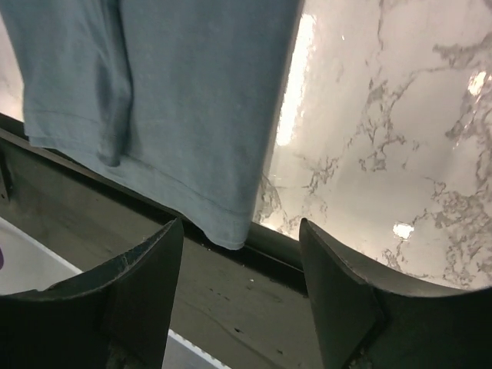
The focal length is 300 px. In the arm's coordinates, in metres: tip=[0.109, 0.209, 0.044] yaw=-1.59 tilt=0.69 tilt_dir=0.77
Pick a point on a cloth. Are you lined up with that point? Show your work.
Cloth: at (156, 92)
Spot straight below the gripper: (273, 198)
Offset right in the picture ~ -0.082 m
Offset up in the picture ~ 0.056 m
Picture right, in the arm's axes = (cos(yaw), sin(yaw)) = (cos(-1.59), sin(-1.59)) = (-0.019, -1.000)
Picture up, in the arm's axes = (-sin(yaw), cos(yaw)) = (1.000, -0.019)
Move = offset right * picture right + offset up * picture up = -0.082 * (-0.019, -1.000) + 0.056 * (1.000, -0.019) = (0.058, 0.081) m
Target = tip + move = (0.109, 0.209) + (0.058, 0.081) = (0.167, 0.290) m
Distance to move = sqrt(0.058**2 + 0.081**2) = 0.100 m
Lined up (within 0.02 m)? 0.100 >= 0.02, so no
